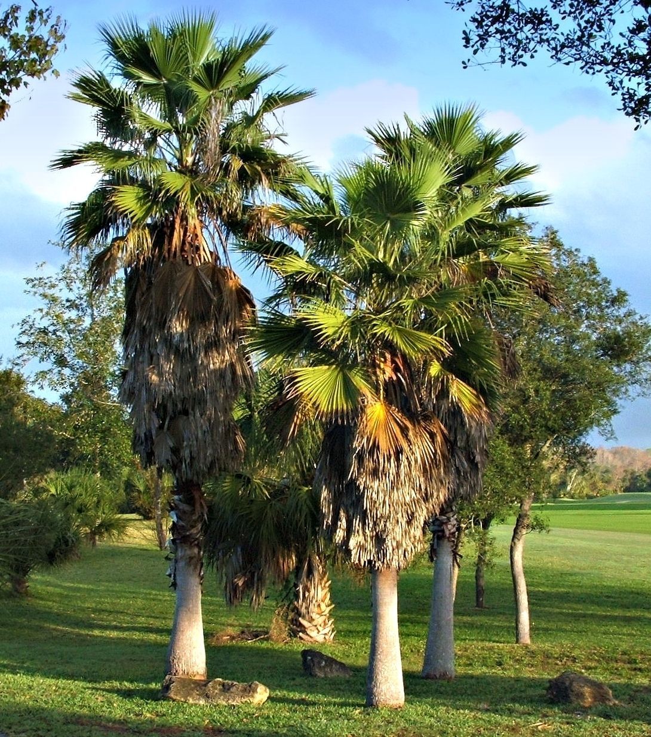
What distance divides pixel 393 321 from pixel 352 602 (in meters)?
16.2

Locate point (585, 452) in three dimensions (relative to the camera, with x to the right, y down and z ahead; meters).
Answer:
(5.95, 1.92, 20.48)

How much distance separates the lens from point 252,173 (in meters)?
15.2

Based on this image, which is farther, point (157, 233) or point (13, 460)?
point (13, 460)

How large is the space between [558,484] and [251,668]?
989 centimetres

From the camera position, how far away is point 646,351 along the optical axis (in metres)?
19.8

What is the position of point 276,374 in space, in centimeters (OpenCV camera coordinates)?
(-76, 9, 1398)

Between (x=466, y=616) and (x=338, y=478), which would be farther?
(x=466, y=616)

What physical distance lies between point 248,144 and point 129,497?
31566 mm

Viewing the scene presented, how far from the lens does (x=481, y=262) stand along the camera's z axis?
13891 millimetres

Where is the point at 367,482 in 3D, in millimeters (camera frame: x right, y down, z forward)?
(575, 1553, 12195)

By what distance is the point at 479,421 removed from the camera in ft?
44.0

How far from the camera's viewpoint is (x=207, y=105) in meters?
14.3

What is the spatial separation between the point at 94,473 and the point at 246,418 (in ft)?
63.0

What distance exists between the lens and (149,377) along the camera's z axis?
1430 cm

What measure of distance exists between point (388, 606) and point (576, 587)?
63.2ft

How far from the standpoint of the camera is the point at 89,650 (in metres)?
19.1

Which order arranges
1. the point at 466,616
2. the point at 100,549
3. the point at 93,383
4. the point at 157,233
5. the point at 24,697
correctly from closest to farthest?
the point at 24,697, the point at 157,233, the point at 466,616, the point at 93,383, the point at 100,549

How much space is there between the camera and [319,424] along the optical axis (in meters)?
14.9

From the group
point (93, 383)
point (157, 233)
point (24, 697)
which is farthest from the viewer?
point (93, 383)

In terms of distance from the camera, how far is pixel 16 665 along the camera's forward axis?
16.3 meters

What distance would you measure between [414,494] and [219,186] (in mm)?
6124

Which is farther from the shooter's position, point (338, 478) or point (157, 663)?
point (157, 663)
